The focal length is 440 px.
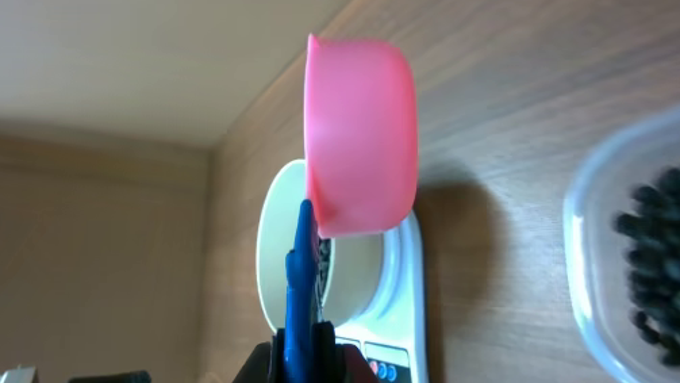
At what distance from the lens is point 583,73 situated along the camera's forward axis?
11.54 inches

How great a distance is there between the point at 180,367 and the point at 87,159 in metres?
0.562

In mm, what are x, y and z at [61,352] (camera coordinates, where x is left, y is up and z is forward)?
(637, -368, 943)

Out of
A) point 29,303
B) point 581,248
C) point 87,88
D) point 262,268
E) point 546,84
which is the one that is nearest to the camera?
point 581,248

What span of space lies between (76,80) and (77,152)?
0.955 feet

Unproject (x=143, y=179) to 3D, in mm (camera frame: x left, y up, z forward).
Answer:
(496, 31, 1076)

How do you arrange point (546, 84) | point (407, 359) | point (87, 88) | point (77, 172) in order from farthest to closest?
point (77, 172) → point (87, 88) → point (407, 359) → point (546, 84)

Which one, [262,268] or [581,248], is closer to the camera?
[581,248]

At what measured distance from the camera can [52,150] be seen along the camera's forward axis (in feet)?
3.243

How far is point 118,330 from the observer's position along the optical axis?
39.47 inches

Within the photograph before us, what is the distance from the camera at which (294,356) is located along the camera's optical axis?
77 mm

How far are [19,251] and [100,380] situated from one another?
70.1cm

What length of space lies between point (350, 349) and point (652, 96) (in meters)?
0.256

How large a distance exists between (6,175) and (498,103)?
41.77 inches

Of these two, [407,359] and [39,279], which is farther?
[39,279]

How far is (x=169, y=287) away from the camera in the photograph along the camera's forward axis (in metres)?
1.070

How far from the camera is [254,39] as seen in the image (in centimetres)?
67.0

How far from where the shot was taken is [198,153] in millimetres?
1150

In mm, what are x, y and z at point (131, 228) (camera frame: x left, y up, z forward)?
(515, -90, 1047)

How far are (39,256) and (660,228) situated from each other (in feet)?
3.679

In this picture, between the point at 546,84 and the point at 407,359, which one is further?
the point at 407,359

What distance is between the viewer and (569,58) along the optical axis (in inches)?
11.92

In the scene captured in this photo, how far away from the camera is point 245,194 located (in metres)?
0.866
